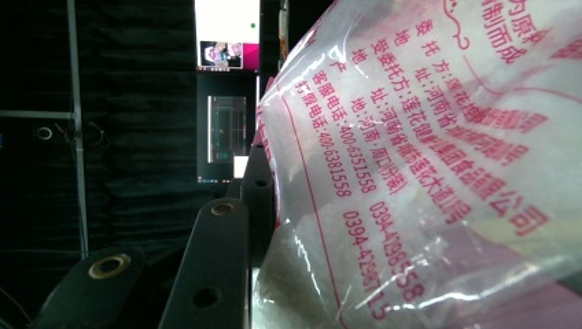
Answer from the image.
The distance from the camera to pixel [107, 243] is 212 cm.
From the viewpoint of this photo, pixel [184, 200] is 210 cm away.
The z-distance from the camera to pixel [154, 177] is 207 cm.
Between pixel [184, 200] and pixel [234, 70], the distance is 97 cm.
